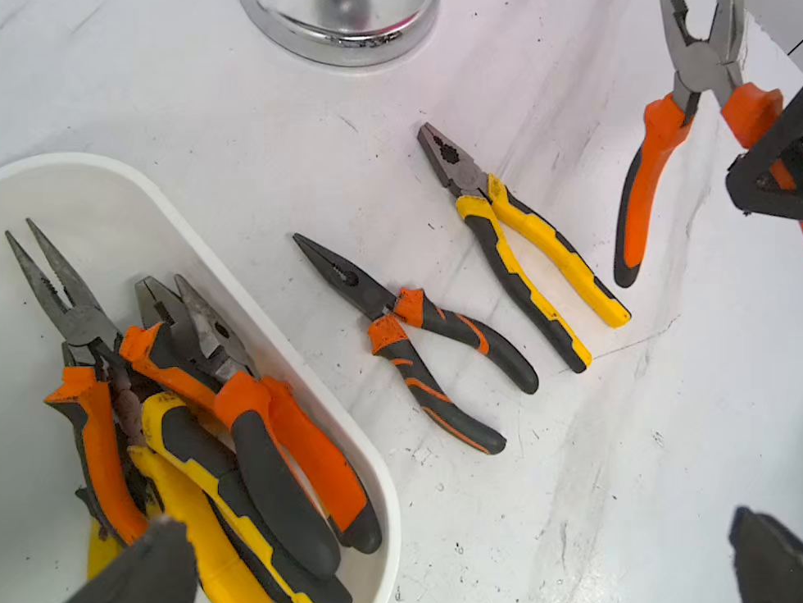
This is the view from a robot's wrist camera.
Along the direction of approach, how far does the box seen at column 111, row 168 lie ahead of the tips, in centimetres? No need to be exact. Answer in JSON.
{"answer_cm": 17}

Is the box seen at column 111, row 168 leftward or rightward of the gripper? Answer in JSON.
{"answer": "left"}

